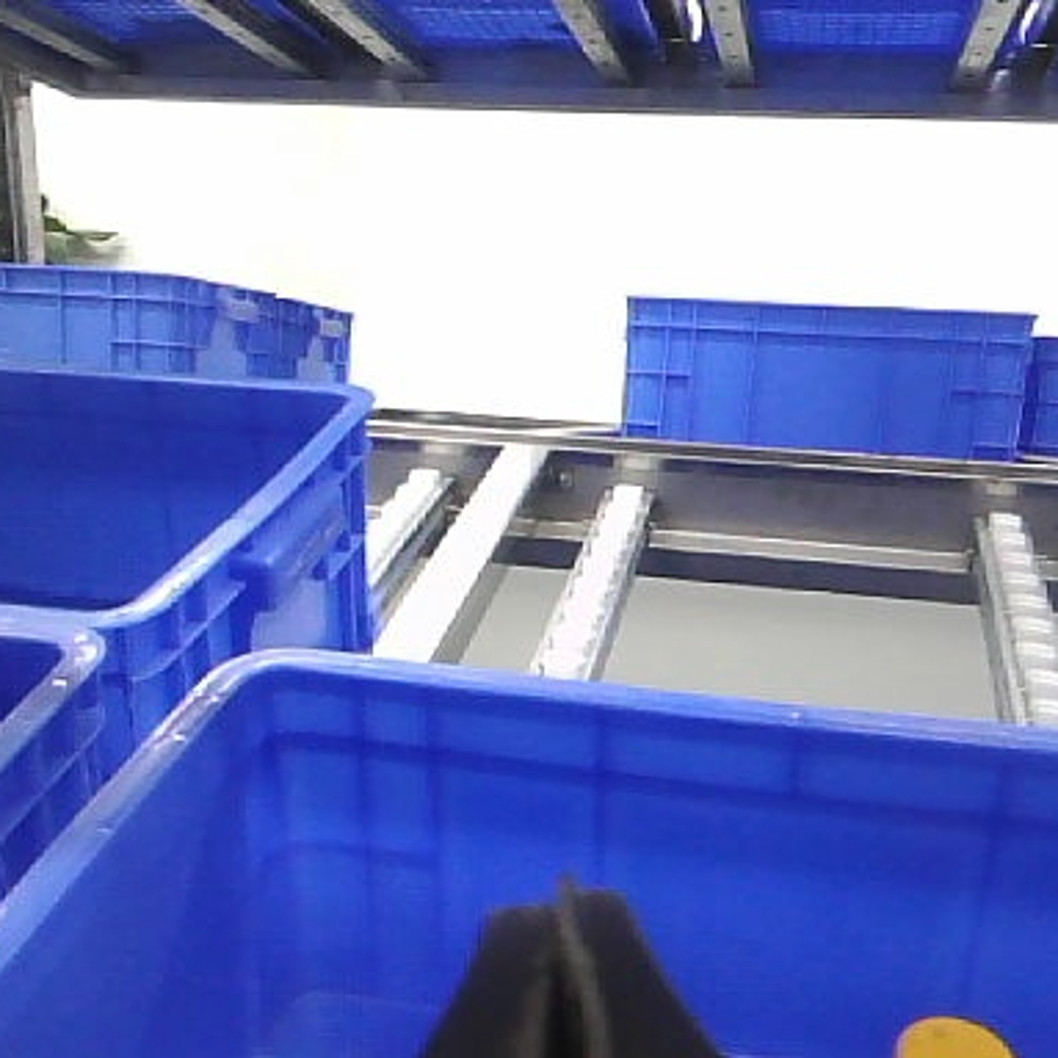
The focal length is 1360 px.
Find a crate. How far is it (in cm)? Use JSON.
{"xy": [769, 374], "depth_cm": 145.8}
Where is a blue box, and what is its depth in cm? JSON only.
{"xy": [180, 517], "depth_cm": 86.4}
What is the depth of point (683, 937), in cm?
52.3
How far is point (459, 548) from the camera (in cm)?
99.4
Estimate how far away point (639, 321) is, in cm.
147.0
